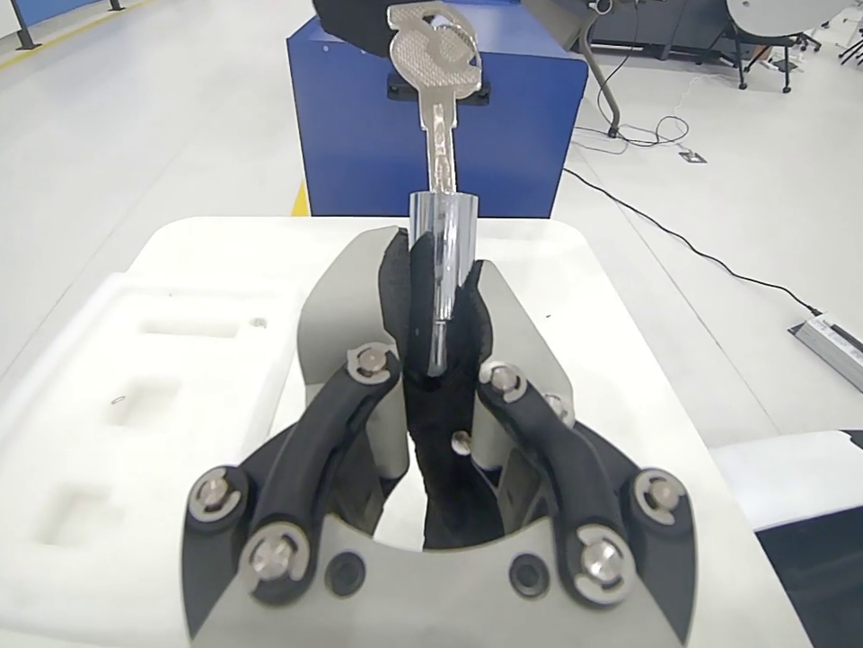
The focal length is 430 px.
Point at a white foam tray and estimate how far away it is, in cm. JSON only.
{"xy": [55, 526], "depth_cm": 26.6}
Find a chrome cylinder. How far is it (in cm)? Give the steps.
Location: (445, 216)
Edges: (437, 375), (444, 193)
Apparent span = √((444 − 437)² + (375 − 193)²) = 182 px
Actual span ≈ 4.7 cm
Depth = focal length × actual span / apparent span = 430 × 4.7 / 182 = 11.1 cm
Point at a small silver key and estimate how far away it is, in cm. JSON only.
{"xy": [437, 57], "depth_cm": 12.6}
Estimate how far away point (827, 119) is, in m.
3.088
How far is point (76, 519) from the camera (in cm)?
27.0
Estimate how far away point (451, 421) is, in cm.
10.7
